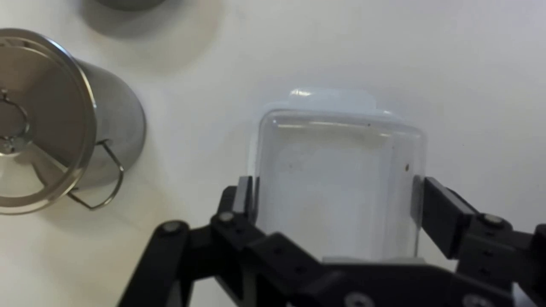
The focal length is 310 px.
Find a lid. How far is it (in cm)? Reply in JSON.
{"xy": [48, 124], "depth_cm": 17.3}
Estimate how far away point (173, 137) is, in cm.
24.2
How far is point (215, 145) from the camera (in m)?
0.24
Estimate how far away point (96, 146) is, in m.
0.17
